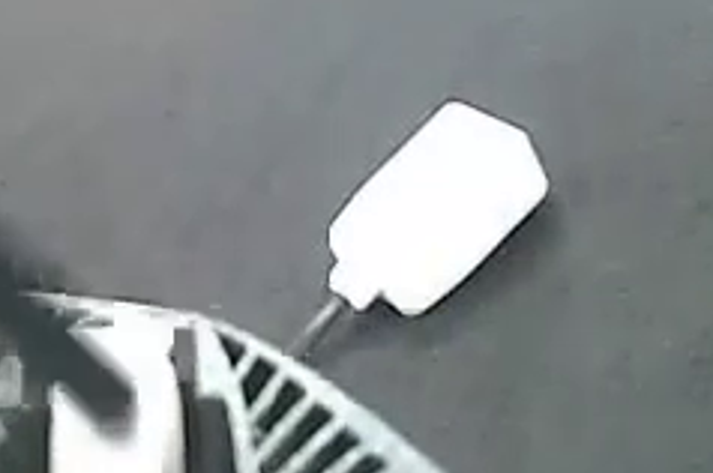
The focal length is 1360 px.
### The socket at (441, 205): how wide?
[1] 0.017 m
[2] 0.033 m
[2]

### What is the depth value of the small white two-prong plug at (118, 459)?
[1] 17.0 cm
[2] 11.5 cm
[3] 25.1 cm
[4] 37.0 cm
[2]

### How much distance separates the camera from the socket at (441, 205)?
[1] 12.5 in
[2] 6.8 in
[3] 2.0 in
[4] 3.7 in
[1]

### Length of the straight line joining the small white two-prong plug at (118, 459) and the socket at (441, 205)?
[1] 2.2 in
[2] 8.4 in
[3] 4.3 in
[2]

